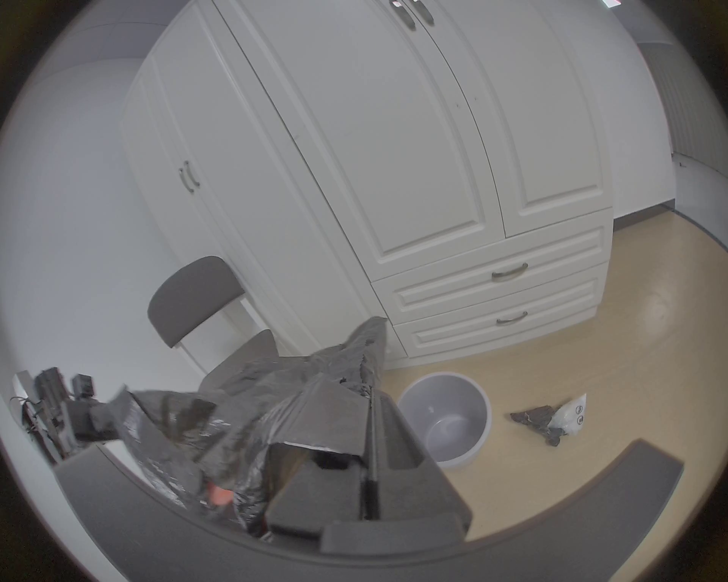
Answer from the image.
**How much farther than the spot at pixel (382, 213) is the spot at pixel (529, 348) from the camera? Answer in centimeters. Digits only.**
12

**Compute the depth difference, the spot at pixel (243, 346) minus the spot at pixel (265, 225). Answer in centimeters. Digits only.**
12

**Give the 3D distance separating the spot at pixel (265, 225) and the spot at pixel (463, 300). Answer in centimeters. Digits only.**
64

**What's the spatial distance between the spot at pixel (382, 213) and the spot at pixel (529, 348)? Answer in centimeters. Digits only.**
71

